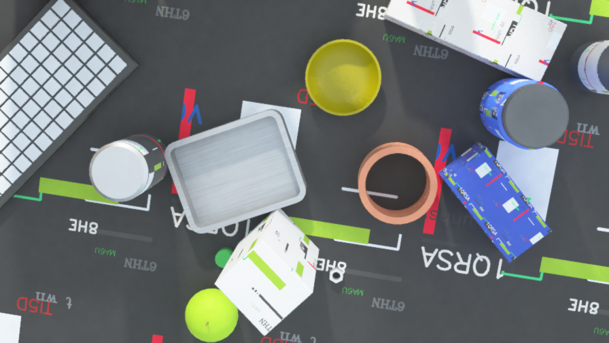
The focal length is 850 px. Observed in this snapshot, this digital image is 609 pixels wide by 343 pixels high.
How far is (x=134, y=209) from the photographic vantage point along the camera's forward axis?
106.6 cm

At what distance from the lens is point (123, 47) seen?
1035mm

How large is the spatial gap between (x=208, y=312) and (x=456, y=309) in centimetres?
30.7

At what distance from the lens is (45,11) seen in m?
1.026

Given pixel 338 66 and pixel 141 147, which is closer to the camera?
pixel 141 147

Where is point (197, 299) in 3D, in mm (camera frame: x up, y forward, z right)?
(-154, 1031, -129)

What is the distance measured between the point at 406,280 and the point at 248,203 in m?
0.217

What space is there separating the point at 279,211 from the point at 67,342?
32.6 cm

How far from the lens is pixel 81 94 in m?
1.033

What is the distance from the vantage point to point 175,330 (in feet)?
3.556

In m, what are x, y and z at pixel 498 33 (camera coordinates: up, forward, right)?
(0.152, 0.946, 0.215)

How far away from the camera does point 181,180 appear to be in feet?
3.422

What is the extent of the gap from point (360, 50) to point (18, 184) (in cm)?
45.2

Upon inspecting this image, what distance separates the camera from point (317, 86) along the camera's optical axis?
102.7cm

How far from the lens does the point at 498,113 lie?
90.3 cm

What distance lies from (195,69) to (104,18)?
0.127 metres

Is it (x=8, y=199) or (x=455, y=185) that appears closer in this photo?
(x=455, y=185)

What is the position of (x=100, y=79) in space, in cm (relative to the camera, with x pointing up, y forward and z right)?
(11.1, 103.3, -24.7)

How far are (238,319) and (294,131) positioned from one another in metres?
0.248

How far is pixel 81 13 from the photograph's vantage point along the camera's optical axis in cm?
102.4
